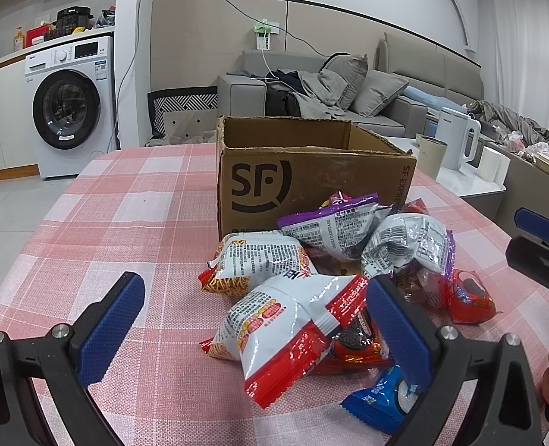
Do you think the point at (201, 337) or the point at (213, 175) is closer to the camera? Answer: The point at (201, 337)
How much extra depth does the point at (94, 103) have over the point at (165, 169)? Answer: 87.5cm
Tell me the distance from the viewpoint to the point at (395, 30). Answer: 216.6cm
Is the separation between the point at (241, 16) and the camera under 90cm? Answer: No
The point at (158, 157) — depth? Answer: 60.5cm
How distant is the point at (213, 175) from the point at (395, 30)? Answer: 300.1cm
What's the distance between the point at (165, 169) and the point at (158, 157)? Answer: 9.1cm
